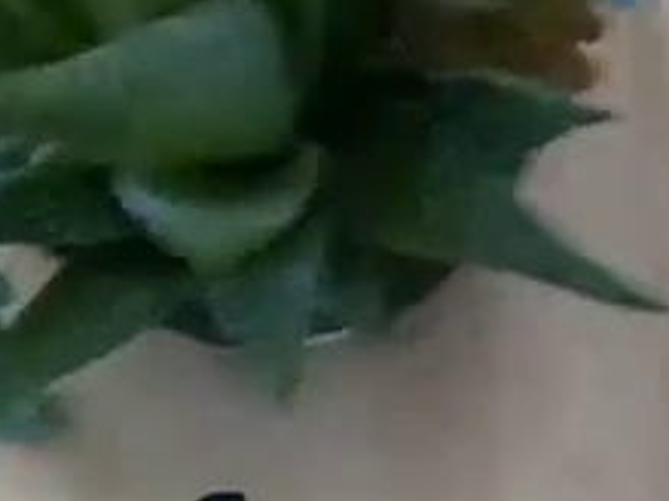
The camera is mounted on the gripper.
**Question:** Compute the depth of the surface at (551, 420) in camera coordinates.
(A) 9.3cm
(B) 18.1cm
**Answer:** B

**Question:** closer to camera: the surface at (142, 386) or the surface at (423, 132)?
(A) the surface at (423, 132)
(B) the surface at (142, 386)
**Answer:** A

**Question:** Estimate depth: the surface at (200, 224).
(A) 27.8cm
(B) 14.6cm
**Answer:** B

**Question:** From this vantage point, how far off is the surface at (1, 493)?
(A) 37.5cm
(B) 18.2cm
(C) 12.7cm
(D) 26.1cm
**Answer:** B

**Question:** How long would a straight line from the surface at (423, 132) to the surface at (551, 420) be?
(A) 4.0cm
(B) 5.9cm
(C) 8.6cm
**Answer:** B

